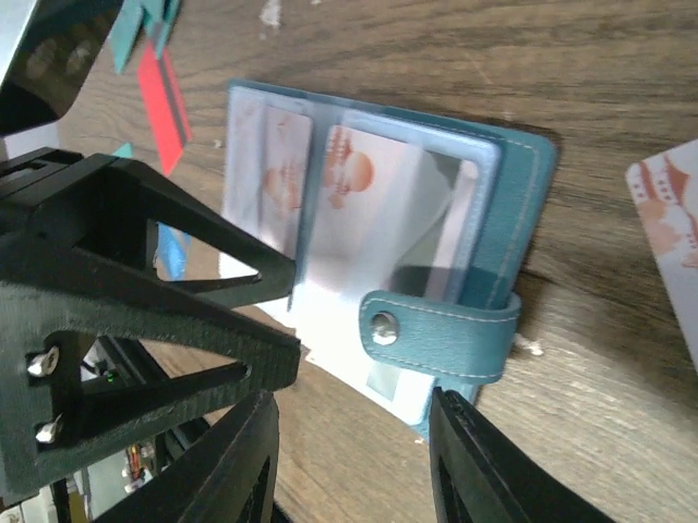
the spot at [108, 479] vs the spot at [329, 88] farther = spot at [108, 479]
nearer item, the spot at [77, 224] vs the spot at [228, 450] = spot at [228, 450]
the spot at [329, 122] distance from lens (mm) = 151
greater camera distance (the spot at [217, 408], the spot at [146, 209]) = spot at [146, 209]
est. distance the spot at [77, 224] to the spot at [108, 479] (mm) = 650
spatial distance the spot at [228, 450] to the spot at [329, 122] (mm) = 116
